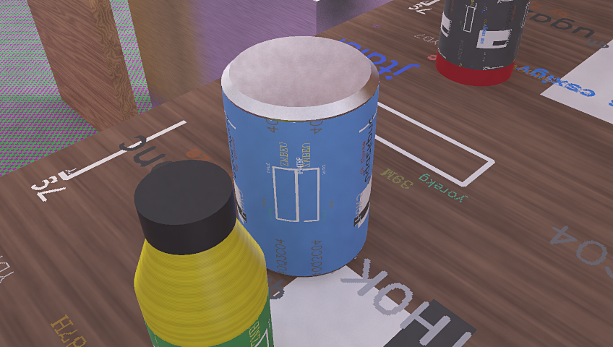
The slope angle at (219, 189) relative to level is 0°.
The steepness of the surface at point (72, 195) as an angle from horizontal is 0°.
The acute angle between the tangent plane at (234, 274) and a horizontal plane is 68°.
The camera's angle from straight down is 50°.
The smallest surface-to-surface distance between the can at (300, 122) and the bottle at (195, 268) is 4.6 centimeters.
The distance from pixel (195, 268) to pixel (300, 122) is 8.5 centimeters.
